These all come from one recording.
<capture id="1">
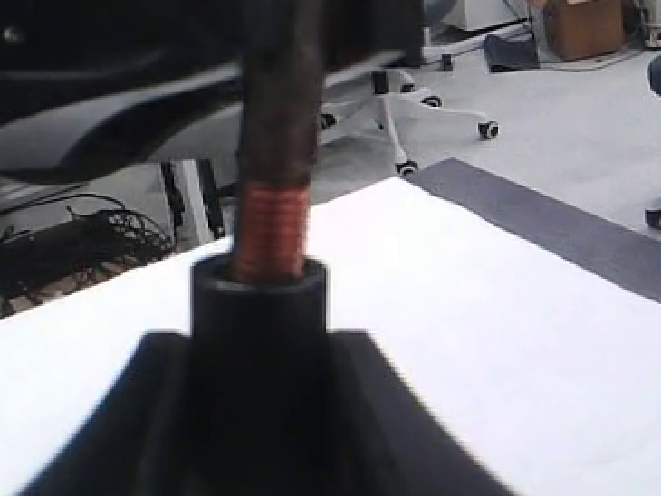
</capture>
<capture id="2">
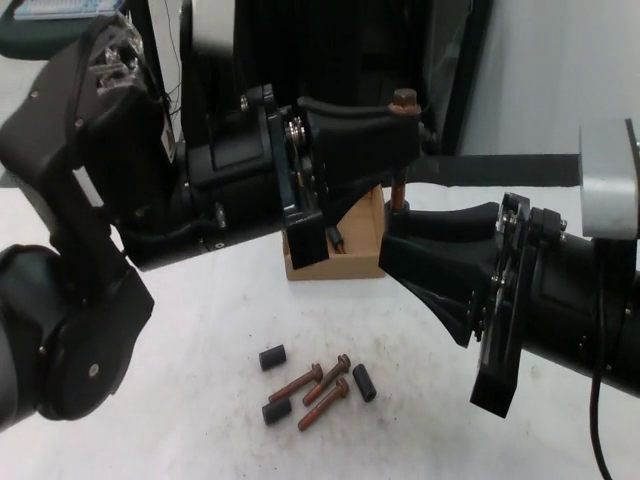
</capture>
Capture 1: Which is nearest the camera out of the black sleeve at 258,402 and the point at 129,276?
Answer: The black sleeve at 258,402
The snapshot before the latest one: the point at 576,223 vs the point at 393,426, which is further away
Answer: The point at 576,223
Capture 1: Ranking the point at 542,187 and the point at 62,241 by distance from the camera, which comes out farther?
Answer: The point at 542,187
